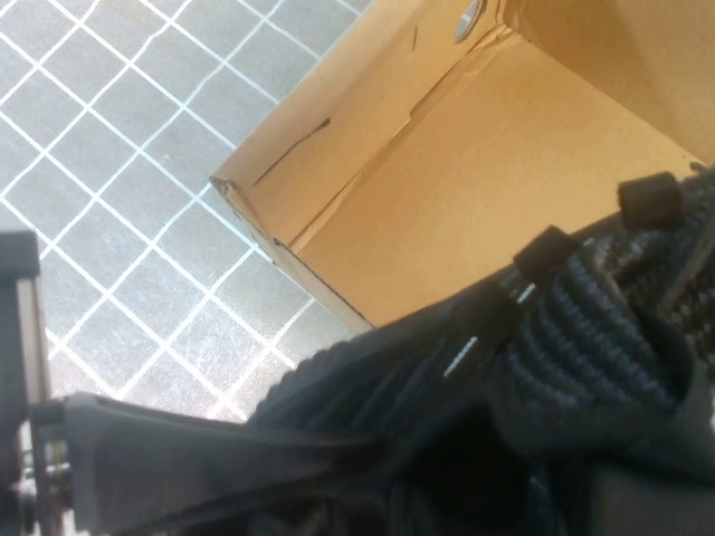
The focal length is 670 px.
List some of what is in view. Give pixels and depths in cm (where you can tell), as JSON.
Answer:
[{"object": "box floor", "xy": [469, 190], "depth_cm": 39.5}, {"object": "knit collar", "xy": [581, 324]}]

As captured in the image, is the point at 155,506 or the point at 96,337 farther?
the point at 96,337

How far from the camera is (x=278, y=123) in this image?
28.2cm

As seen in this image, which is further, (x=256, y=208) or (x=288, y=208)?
(x=288, y=208)

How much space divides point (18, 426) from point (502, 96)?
0.344 metres

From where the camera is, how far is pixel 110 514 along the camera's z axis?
11.9cm

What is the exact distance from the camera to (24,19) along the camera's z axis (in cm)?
45.0

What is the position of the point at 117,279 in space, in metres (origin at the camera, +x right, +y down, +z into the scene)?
(-0.137, 0.002, 0.401)

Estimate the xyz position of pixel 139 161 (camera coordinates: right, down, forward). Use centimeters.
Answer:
(-12.9, -7.1, 41.8)

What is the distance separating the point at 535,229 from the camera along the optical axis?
38.6 cm

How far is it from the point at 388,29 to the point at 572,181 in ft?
0.502

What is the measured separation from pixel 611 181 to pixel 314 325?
190 mm

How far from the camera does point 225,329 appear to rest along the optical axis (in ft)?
1.274

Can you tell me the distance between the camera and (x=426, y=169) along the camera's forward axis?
0.401 meters

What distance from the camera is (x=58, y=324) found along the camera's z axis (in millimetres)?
398

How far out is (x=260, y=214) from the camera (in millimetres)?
316

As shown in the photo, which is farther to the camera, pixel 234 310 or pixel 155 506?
pixel 234 310

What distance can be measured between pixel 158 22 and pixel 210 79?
56mm
